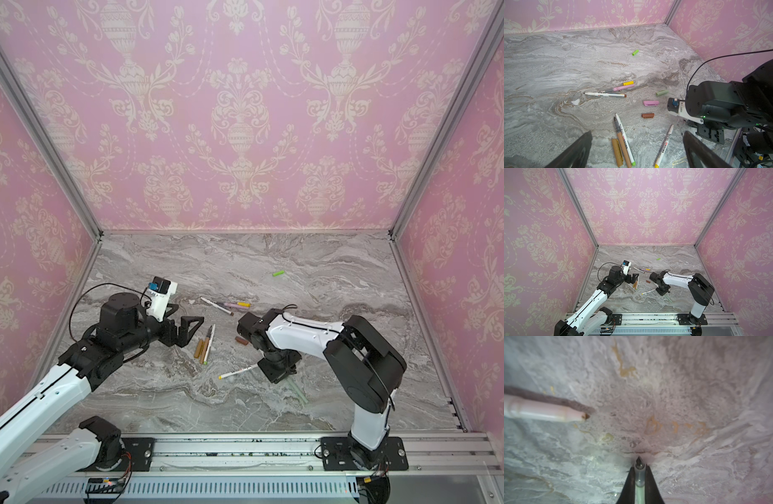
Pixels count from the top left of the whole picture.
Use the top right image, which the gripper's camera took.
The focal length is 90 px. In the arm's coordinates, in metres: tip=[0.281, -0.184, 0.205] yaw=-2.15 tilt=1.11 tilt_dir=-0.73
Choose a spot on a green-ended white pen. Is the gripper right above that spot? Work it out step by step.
Green-ended white pen: pixel (625, 140)
Spot straight below the gripper: (616, 148)
Gap right in the image ≈ 0.024 m
Gap up in the image ≈ 0.016 m
Image right, in the arm's axes = (cos(yaw), sin(yaw)) = (cos(-2.15), sin(-2.15)) = (-0.547, -0.837)
Image up, in the arm's axes = (-sin(yaw), cos(yaw)) = (0.837, -0.547)
Move = gap right · image right + gap up · image up = 0.024 · (-0.547, -0.837) + 0.016 · (0.837, -0.547) = (0.000, -0.029) m
Goal = tip + move = (0.281, -0.184) + (0.000, -0.029) = (0.281, -0.213) m
Length of the move = √(0.000² + (-0.029)²) = 0.029 m
Lined up (within 0.02 m)? 0.029 ≥ 0.02, so no
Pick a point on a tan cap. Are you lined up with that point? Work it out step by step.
Tan cap: pixel (617, 152)
Spot straight below the gripper: (616, 148)
Gap right in the image ≈ 0.004 m
Gap up in the image ≈ -0.009 m
Image right, in the arm's axes = (cos(yaw), sin(yaw)) = (cos(-2.15), sin(-2.15)) = (-0.547, -0.837)
Image up, in the arm's axes = (-sin(yaw), cos(yaw)) = (0.837, -0.547)
Move = gap right · image right + gap up · image up = 0.004 · (-0.547, -0.837) + (-0.009) · (0.837, -0.547) = (-0.010, 0.002) m
Goal = tip + move = (0.281, -0.184) + (-0.010, 0.002) = (0.271, -0.182) m
Length of the move = √((-0.010)² + 0.002²) = 0.010 m
Lined up (within 0.02 m)? 0.010 < 0.02, so yes
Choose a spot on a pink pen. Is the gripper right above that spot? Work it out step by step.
Pink pen: pixel (620, 87)
Spot straight below the gripper: (616, 148)
Gap right in the image ≈ -0.004 m
Gap up in the image ≈ 0.165 m
Image right, in the arm's axes = (cos(yaw), sin(yaw)) = (cos(-2.15), sin(-2.15)) = (-0.547, -0.837)
Image up, in the arm's axes = (-sin(yaw), cos(yaw)) = (0.837, -0.547)
Move = gap right · image right + gap up · image up = -0.004 · (-0.547, -0.837) + 0.165 · (0.837, -0.547) = (0.140, -0.087) m
Goal = tip + move = (0.281, -0.184) + (0.140, -0.087) = (0.421, -0.271) m
Length of the move = √(0.140² + (-0.087)²) = 0.165 m
Lined up (within 0.02 m)? 0.165 ≥ 0.02, so no
